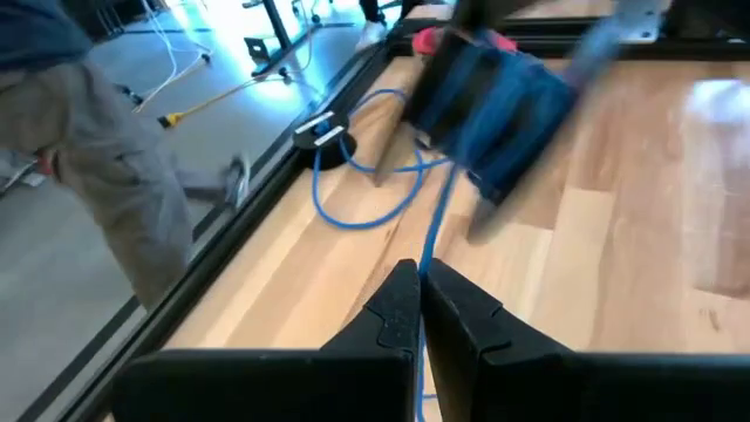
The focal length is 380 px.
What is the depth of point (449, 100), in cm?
10.2
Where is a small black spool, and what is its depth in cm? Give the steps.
Pixel: (321, 133)
Edges: (302, 152), (347, 130)
Size in pixels = sqrt((347 - 302)^2 + (152 - 130)^2) = 50 px
Physical size ≈ 5.7 cm
Distance from the camera = focal length * physical size / size in pixels = 380 * 5.7 / 50 = 43.3 cm
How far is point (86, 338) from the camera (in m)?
1.463
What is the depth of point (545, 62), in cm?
48.8
